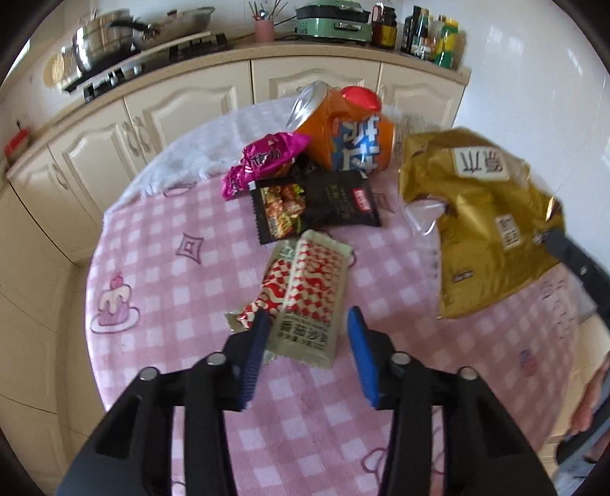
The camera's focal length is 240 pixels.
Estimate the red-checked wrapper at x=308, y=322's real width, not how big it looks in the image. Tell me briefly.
The red-checked wrapper at x=308, y=322 is approximately 0.034 m in width.
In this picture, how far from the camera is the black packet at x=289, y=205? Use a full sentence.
The picture puts the black packet at x=289, y=205 at a depth of 0.164 m.
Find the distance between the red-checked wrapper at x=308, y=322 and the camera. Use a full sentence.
From where the picture was taken, the red-checked wrapper at x=308, y=322 is about 0.121 m away.
